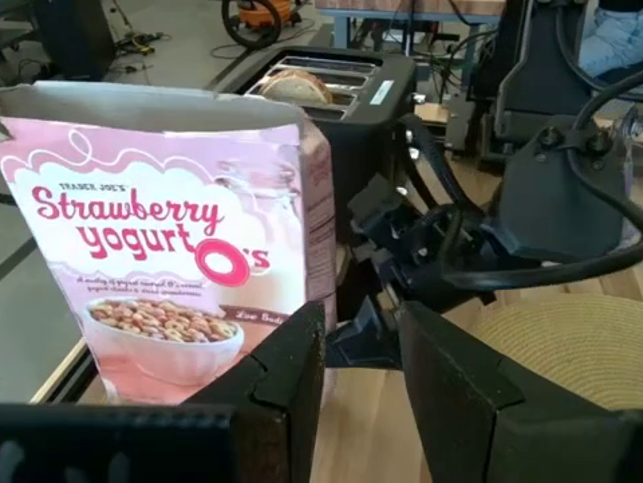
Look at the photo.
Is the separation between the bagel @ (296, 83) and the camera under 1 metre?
Yes.
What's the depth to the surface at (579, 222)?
0.218 metres.
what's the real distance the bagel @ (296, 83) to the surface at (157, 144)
0.344 metres.
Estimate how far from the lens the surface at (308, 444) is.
0.079 metres.
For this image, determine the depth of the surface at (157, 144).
0.225 metres.
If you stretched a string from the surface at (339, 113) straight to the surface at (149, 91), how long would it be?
0.287 metres.
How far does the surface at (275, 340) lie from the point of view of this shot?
0.081 metres.
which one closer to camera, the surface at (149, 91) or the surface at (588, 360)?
The surface at (149, 91).
